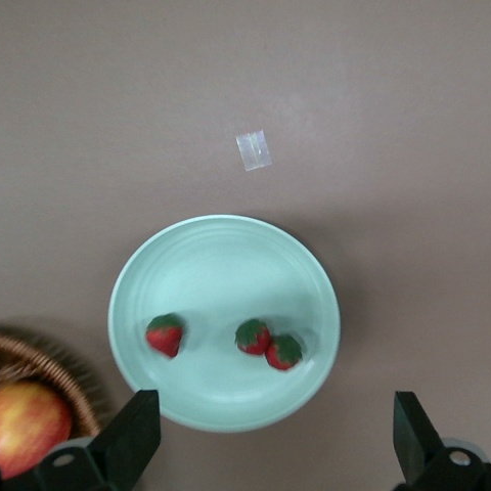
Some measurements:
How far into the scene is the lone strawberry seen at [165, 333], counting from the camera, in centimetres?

Approximately 34 cm.

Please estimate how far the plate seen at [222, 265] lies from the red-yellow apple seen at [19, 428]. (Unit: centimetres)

The distance is about 20 cm.

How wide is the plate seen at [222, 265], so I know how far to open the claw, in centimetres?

I'd put it at 20 cm.

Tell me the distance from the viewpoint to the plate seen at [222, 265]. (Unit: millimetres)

Somewhere near 355 mm.

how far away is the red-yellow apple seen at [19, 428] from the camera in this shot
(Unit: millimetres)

304 mm or so.

